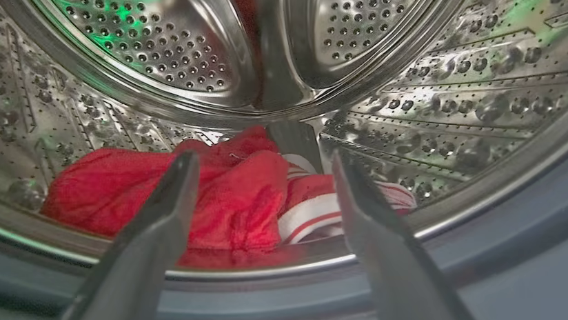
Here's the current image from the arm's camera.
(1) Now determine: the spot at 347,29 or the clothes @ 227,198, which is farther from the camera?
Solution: the spot at 347,29
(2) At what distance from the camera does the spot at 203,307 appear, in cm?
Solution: around 16.9 centimeters
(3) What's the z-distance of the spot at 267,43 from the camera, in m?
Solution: around 0.408 meters
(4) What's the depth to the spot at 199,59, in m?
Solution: around 0.420 meters
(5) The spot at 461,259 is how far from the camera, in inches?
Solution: around 5.6 inches
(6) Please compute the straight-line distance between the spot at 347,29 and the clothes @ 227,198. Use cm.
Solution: around 29.2 centimeters
